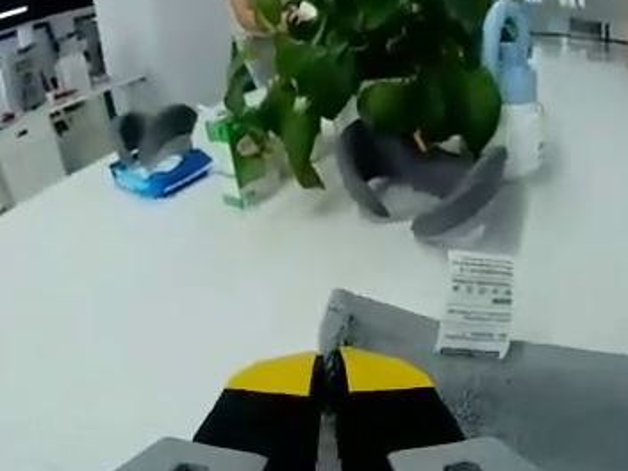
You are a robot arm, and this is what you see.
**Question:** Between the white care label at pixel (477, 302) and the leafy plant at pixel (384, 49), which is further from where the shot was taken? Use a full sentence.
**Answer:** Of the leafy plant at pixel (384, 49) and the white care label at pixel (477, 302), the camera is farther from the leafy plant.

